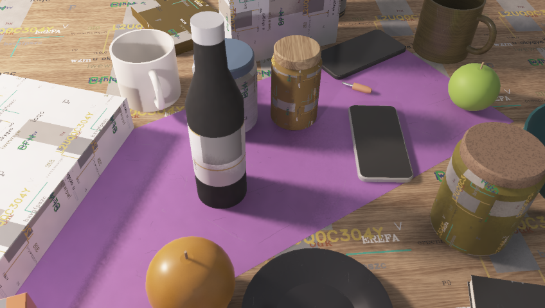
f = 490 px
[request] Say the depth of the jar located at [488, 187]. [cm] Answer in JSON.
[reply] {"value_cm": 46.7}
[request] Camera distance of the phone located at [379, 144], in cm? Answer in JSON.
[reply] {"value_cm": 65.0}
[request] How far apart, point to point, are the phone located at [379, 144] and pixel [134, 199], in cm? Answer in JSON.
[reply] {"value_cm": 31.9}
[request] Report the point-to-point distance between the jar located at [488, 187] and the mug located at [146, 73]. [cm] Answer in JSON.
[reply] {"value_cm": 44.0}
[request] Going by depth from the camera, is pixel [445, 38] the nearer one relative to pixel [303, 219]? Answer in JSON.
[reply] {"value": false}
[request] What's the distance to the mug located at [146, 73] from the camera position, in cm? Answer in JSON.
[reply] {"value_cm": 65.6}
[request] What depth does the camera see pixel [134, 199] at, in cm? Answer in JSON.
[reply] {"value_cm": 58.9}
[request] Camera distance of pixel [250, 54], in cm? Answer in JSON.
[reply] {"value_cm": 61.4}
